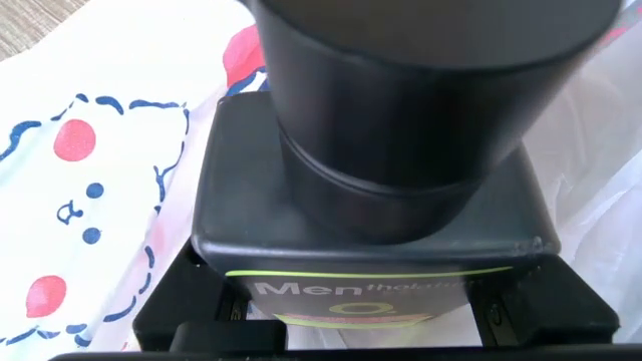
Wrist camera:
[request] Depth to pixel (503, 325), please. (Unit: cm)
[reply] The camera is separated from pixel (503, 325) by 8.1 cm.
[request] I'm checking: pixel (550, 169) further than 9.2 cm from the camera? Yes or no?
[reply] yes
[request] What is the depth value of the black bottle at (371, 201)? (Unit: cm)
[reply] The range from the camera to the black bottle at (371, 201) is 5.3 cm.
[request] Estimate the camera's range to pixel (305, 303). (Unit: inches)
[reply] The range from the camera to pixel (305, 303) is 3.8 in.
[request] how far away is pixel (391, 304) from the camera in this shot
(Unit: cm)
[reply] The distance between the lens and pixel (391, 304) is 9.8 cm.
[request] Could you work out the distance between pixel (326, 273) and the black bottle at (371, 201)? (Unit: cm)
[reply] The straight-line distance between pixel (326, 273) and the black bottle at (371, 201) is 2.8 cm.
